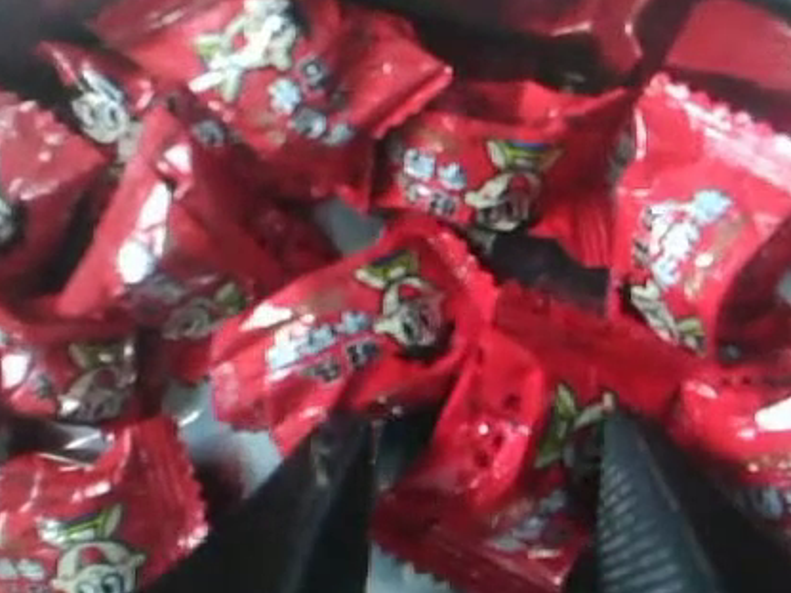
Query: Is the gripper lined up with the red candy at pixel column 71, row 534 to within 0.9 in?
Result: no
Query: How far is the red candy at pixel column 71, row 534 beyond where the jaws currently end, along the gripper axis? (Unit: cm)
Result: Around 0.5 cm forward.
